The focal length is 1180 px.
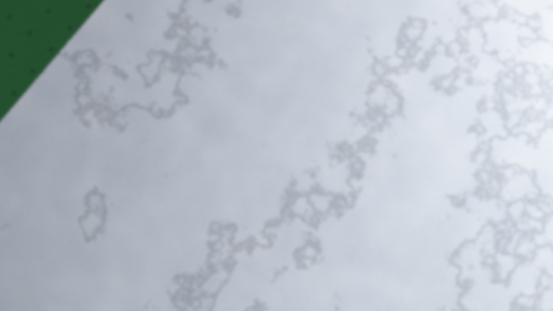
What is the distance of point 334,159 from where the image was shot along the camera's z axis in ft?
4.820

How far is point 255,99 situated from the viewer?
1491mm

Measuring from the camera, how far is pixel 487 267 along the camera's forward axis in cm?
143.2

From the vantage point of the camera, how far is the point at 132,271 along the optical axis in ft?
4.714

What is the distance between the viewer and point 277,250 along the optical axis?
144.1 cm
